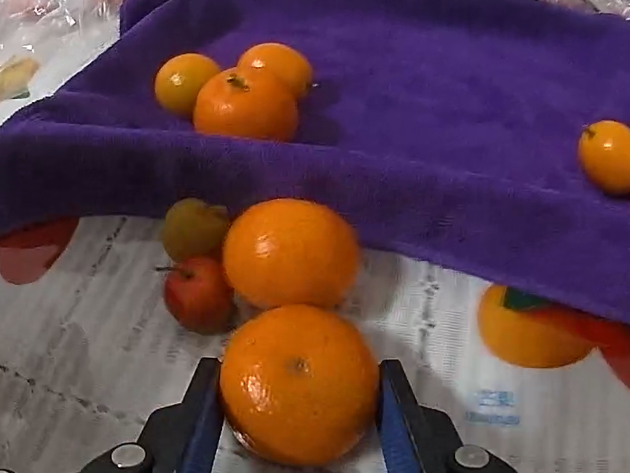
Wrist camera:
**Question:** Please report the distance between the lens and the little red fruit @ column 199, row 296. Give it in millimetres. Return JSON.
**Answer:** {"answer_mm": 133}

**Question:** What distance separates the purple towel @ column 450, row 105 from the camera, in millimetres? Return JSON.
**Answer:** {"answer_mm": 207}

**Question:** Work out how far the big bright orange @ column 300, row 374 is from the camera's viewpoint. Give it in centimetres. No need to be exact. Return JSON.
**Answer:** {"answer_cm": 10}

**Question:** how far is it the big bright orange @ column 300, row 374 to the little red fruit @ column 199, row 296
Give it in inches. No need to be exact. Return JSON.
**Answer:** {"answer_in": 2}

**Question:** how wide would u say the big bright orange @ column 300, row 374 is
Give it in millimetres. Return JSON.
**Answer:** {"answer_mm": 38}

